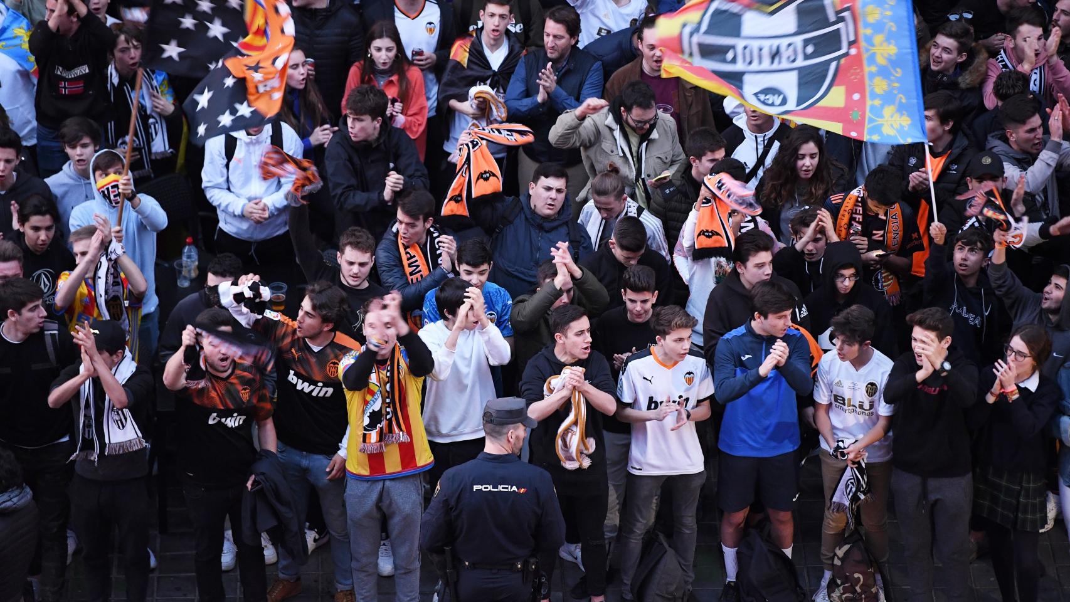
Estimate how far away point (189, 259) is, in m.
20.734
